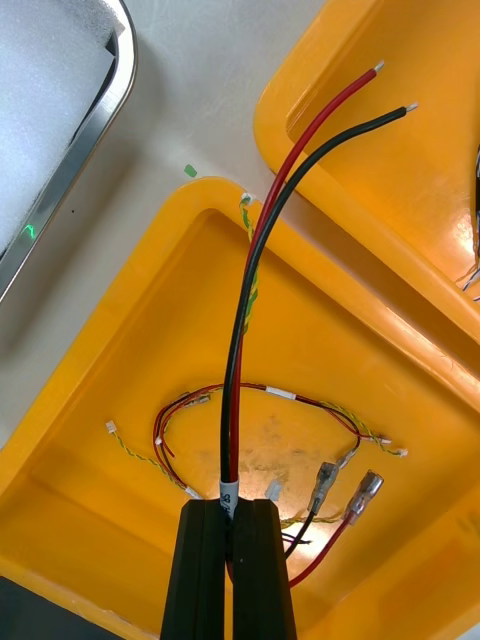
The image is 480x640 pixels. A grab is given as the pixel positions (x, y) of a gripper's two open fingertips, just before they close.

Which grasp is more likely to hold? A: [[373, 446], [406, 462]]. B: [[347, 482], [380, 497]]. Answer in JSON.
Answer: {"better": "B", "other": "misses"}

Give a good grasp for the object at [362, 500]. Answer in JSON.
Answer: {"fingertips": [[333, 499], [372, 513]]}

